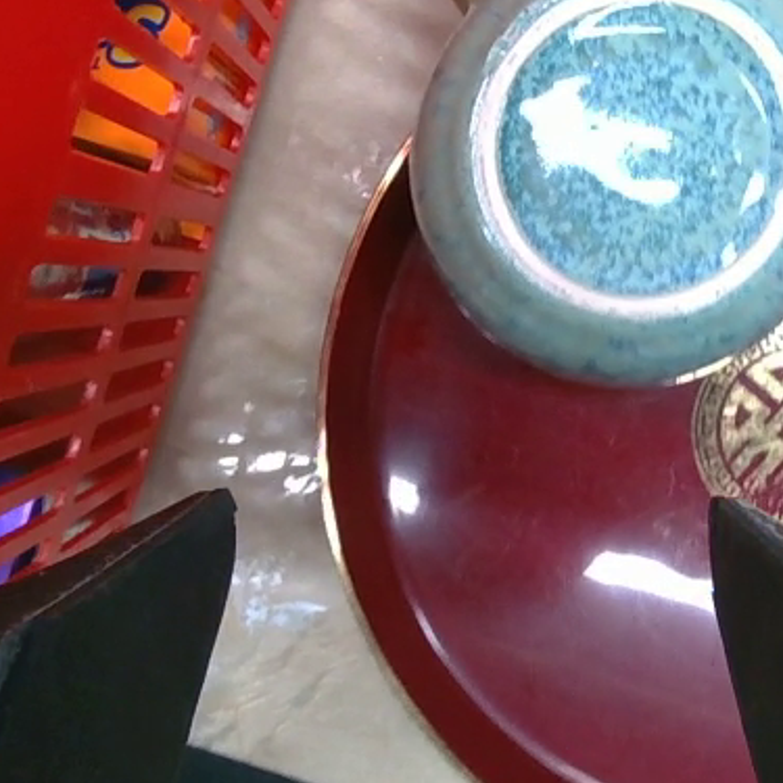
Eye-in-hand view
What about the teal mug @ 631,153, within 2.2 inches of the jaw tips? no
